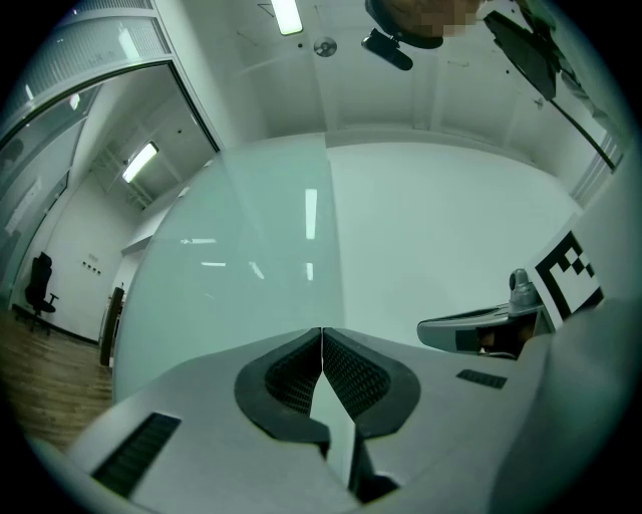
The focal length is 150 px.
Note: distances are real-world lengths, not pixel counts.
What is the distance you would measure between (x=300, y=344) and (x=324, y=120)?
2778 mm

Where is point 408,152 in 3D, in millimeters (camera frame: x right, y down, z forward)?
(734, -859, 1011)

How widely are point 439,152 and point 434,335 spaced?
1635mm

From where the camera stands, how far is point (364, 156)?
103.1 centimetres

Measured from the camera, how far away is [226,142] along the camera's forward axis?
3.345ft

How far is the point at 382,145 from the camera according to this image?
1117 mm

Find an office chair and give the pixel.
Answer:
(39,287)

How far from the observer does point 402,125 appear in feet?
5.747

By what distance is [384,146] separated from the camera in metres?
1.102

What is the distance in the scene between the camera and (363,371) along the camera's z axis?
0.208 ft

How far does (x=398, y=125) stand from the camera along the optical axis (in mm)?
1768

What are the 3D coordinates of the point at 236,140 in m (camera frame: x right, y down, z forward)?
(-0.827, -1.133, 1.160)

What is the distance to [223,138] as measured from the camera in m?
0.977

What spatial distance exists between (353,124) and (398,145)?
1245 millimetres

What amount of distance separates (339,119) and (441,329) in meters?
2.617

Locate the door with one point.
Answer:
(240,270)
